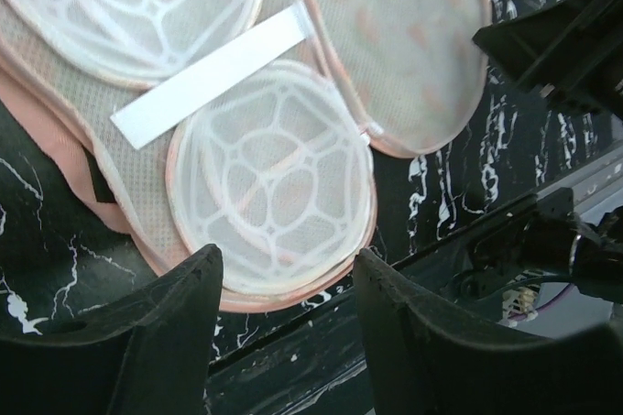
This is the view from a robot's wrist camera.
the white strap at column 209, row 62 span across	2.2 centimeters.
